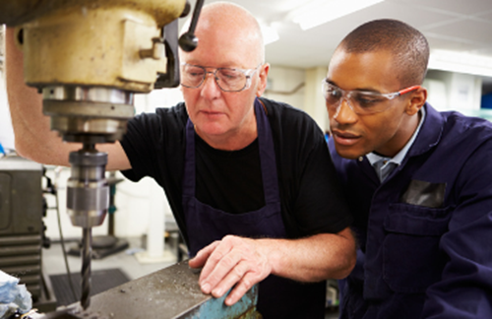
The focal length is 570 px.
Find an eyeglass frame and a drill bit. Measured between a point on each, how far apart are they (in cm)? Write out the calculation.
Eyeglass frame: at (373, 94), depth: about 101.4 cm
Drill bit: at (86, 266), depth: about 69.2 cm
Gap across the image: about 49.1 cm
Depth gap = 101.4 - 69.2 = 32.2 cm
Distance = sqrt(gap across the image^2 + depth gap^2) = sqrt(49.1^2 + 32.2^2) = 58.7 cm
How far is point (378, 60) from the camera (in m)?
1.008
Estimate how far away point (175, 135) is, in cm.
112.6
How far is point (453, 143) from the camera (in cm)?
100.1
